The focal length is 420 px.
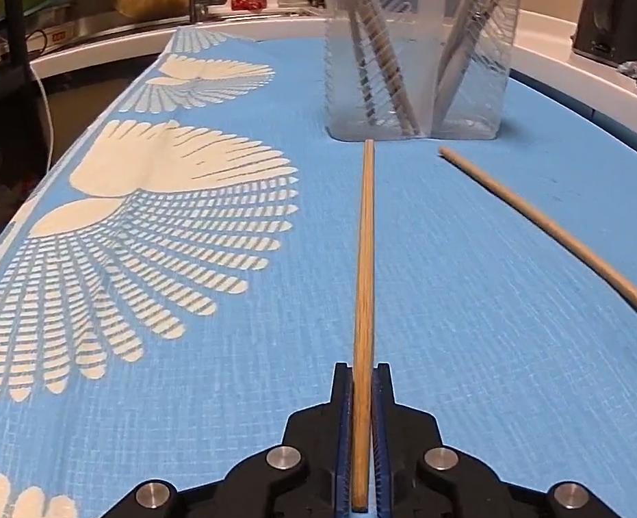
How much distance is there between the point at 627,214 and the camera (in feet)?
0.729

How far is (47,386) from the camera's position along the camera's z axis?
0.401 ft

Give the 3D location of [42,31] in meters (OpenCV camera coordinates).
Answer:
(-0.779, -0.623, 0.849)

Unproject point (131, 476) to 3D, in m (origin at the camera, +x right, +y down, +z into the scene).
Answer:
(-0.056, 0.062, 0.102)

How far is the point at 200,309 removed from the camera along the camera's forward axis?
0.161 metres

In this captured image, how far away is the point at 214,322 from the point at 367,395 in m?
0.065

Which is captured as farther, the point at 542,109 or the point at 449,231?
the point at 542,109

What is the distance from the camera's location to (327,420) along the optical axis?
8.8 cm

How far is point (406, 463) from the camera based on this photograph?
7.3cm

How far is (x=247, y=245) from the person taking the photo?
197 mm

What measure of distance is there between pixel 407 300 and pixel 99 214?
0.557ft

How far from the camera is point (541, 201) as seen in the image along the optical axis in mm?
231

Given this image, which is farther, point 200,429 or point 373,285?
point 373,285

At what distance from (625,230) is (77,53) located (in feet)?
2.761

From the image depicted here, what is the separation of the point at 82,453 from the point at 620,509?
163mm

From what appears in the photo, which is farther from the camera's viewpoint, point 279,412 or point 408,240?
point 408,240

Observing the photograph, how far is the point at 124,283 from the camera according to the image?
0.169 meters

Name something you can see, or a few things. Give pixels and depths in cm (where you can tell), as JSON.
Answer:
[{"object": "clear plastic utensil holder", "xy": [420, 43]}, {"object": "blue patterned cloth", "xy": [500, 304], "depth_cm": 15.8}]
